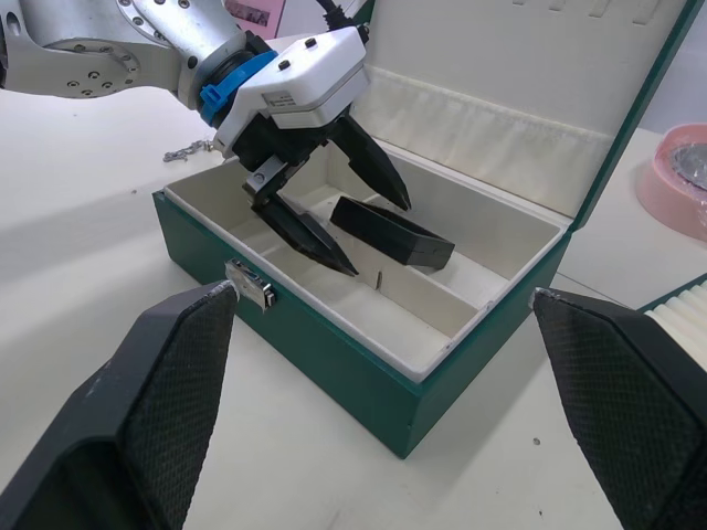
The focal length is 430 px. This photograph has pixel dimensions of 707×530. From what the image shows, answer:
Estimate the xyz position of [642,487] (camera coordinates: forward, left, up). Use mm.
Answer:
(66, -45, -34)

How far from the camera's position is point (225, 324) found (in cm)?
9.6

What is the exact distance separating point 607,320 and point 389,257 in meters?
0.211

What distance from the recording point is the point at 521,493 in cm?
20.7

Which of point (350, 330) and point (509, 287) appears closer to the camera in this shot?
point (350, 330)

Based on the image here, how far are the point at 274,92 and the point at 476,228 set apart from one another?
18.4 cm

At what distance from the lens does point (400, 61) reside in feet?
1.135

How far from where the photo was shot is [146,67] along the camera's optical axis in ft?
0.819

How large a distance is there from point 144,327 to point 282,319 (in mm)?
171

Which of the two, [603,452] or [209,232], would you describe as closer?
[603,452]

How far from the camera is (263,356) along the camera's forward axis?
263 millimetres

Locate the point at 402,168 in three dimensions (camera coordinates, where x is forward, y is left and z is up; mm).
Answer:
(347, -41, 77)

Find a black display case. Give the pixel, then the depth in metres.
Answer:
(393, 233), 0.281 metres

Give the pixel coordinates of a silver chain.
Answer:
(182,152)

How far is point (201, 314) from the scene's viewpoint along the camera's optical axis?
0.081 metres

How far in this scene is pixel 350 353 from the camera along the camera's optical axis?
0.206m

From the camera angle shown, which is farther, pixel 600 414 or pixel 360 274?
pixel 360 274

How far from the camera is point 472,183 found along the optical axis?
0.320m

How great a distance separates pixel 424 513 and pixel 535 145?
23.9cm
